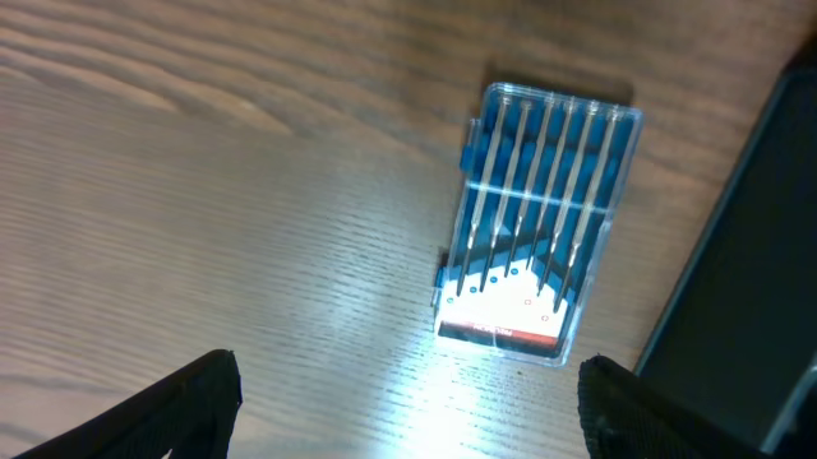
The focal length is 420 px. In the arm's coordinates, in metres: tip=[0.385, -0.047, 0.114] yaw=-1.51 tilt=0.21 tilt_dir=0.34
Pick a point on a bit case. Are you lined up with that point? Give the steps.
Bit case: at (536, 223)
Where the gripper would land: (424, 234)
Offset right in the image ≈ 0.055 m
Offset up in the image ≈ 0.011 m
Image right, in the arm's axes = (cos(yaw), sin(yaw)) = (cos(-1.51), sin(-1.51)) = (0.061, -0.998)
Image up, in the arm's axes = (-sin(yaw), cos(yaw)) = (0.998, 0.061)
Move = offset right * image right + offset up * image up = 0.055 * (0.061, -0.998) + 0.011 * (0.998, 0.061) = (0.014, -0.054) m
Target = tip + move = (0.385, -0.047) + (0.014, -0.054) = (0.399, -0.101) m
Distance to move = sqrt(0.014^2 + (-0.054)^2) = 0.056 m
Lined up (within 0.02 m)? 0.056 >= 0.02, so no
